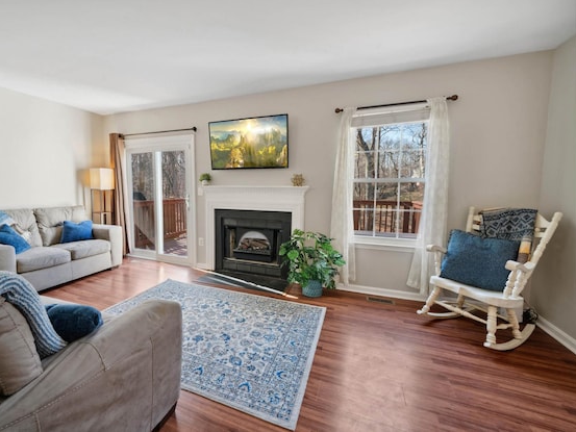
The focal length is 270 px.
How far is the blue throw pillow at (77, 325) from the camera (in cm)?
104.0
